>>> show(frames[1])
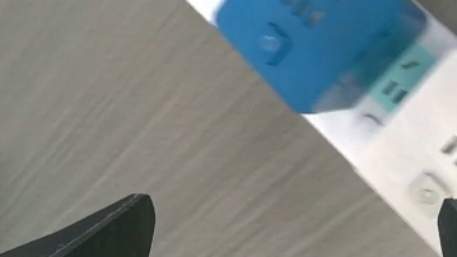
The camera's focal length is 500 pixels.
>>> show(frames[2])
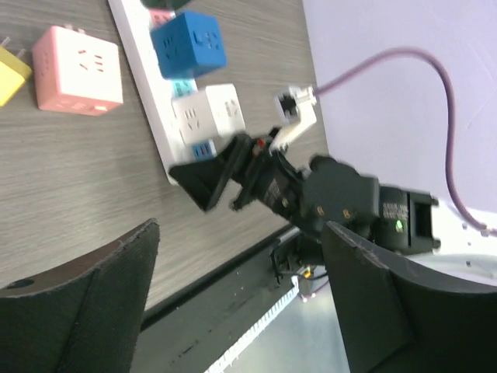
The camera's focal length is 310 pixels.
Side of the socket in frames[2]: left.
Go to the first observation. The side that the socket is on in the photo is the right.
